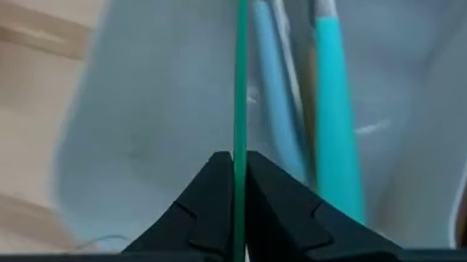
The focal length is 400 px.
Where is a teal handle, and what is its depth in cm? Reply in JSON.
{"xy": [339, 182], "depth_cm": 16.5}
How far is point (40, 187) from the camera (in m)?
0.214
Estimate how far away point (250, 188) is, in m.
0.088
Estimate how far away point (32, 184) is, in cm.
21.5
